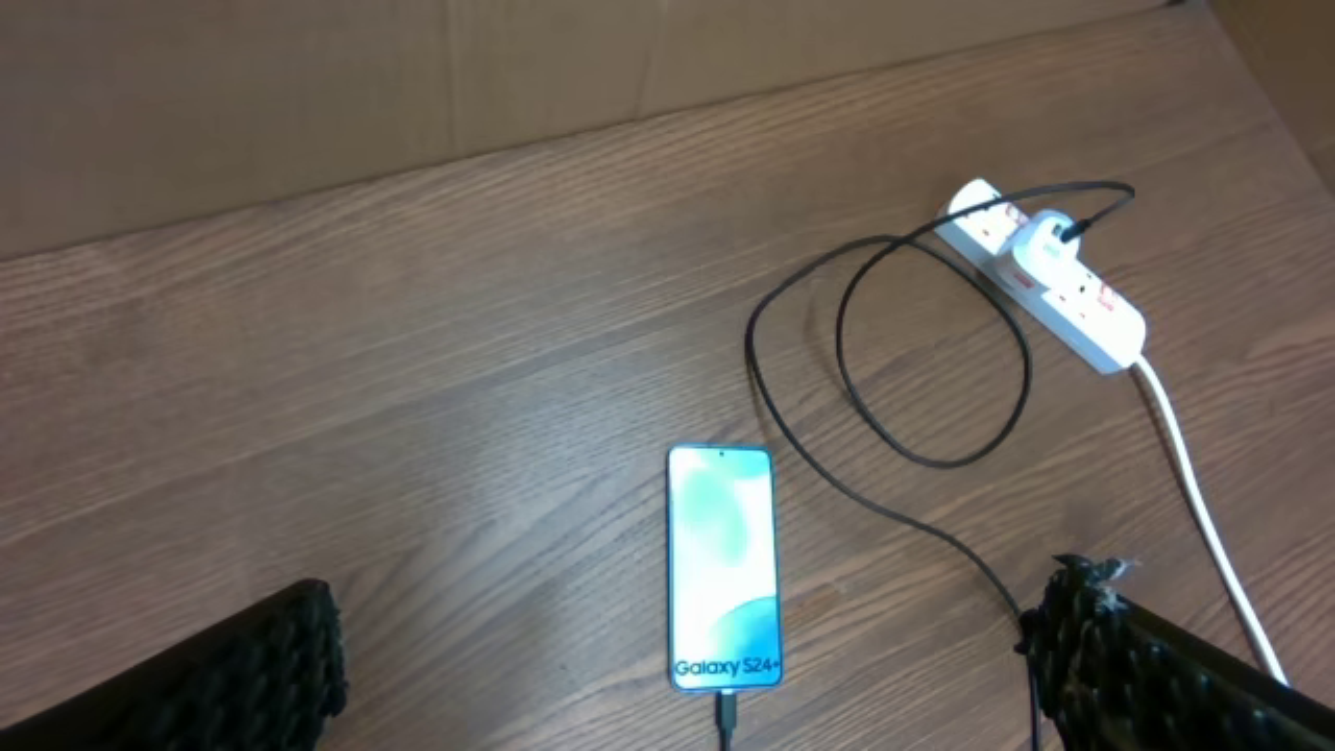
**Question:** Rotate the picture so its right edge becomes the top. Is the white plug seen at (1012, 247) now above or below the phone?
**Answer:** above

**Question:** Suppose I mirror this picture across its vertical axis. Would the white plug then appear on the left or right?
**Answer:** left

